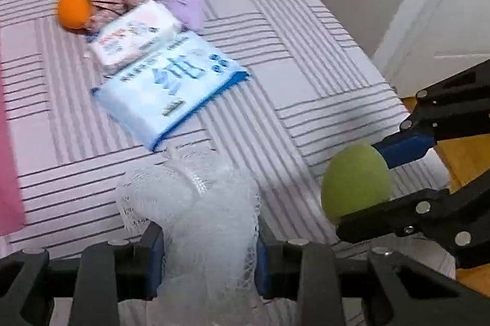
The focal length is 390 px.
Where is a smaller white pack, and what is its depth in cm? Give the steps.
Pixel: (135, 35)
Opposite edges: (95, 59), (171, 13)
Size in the image = √((171 − 95)² + (59 − 13)²) = 89 px
Real size ≈ 8.4 cm
Distance = focal length × real size / size in the image = 390 × 8.4 / 89 = 36.8 cm
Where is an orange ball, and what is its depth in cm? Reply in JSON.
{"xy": [75, 9], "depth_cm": 36.3}
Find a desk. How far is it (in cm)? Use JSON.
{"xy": [304, 32], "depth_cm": 43.5}
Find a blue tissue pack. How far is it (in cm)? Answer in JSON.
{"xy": [171, 87], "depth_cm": 33.8}
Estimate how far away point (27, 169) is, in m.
0.295
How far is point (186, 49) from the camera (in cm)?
36.8
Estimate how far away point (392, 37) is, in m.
0.996
